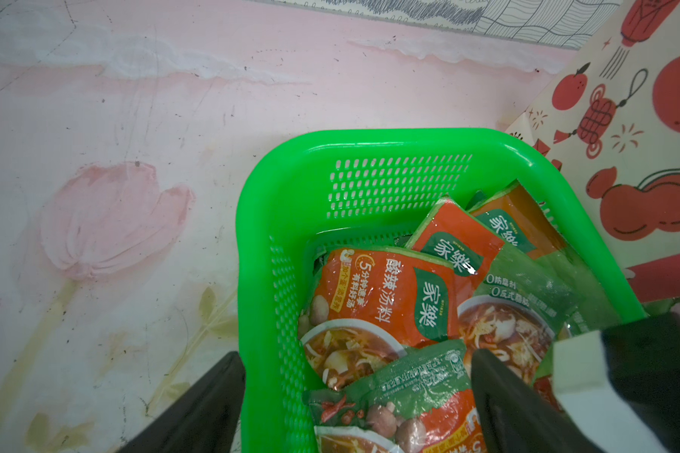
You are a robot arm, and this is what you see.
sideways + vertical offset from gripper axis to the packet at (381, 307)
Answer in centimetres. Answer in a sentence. Aligning the claw with the packet at (381, 307) in gripper coordinates takes 1.7 cm right and 4.7 cm down.
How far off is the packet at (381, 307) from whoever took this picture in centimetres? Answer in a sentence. Seen from the camera, the packet at (381, 307) lies at a depth of 18.4 cm.
